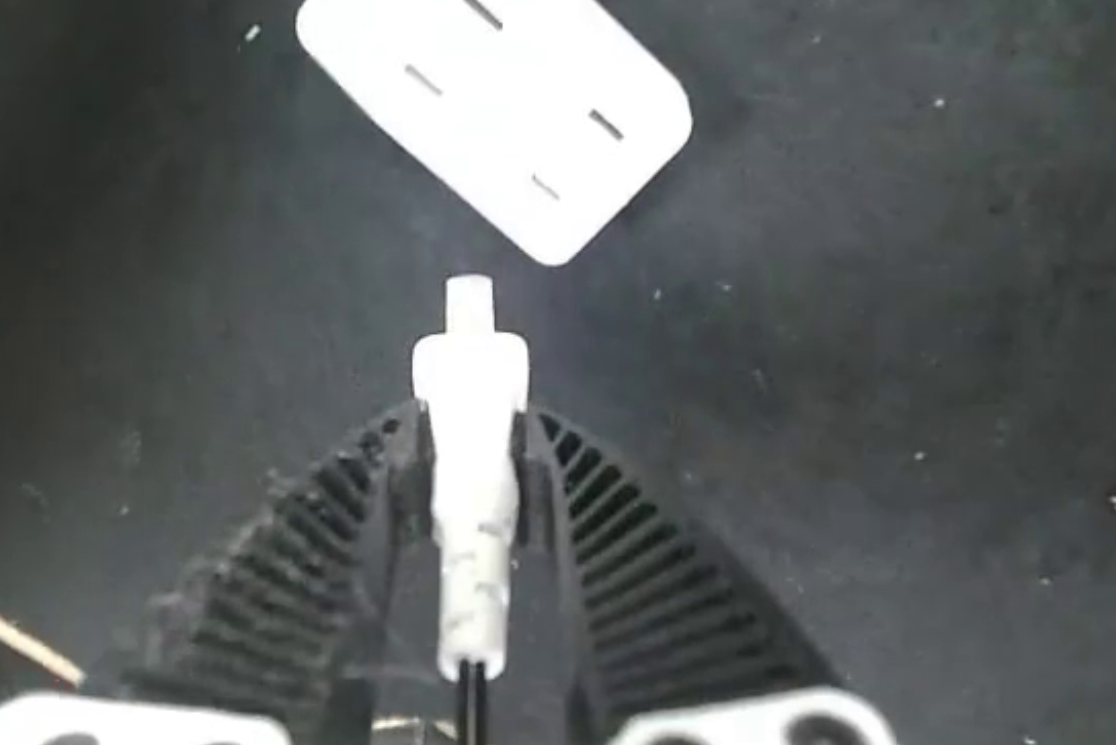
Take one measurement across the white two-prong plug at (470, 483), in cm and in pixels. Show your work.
Real size ≈ 5.3 cm
Edge pixels: (470, 276), (470, 663)
Apparent size = 663 − 276 = 387 px
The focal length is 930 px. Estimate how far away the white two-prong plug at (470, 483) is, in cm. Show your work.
Depth = focal length × real size ÷ apparent size = 930 × 5.3 ÷ 387 = 12.7 cm
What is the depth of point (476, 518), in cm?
12.0
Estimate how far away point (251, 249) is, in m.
0.155
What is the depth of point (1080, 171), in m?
0.143
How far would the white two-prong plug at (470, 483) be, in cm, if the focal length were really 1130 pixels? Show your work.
Depth = focal length × real size ÷ apparent size = 1130 × 5.3 ÷ 387 = 15.5 cm
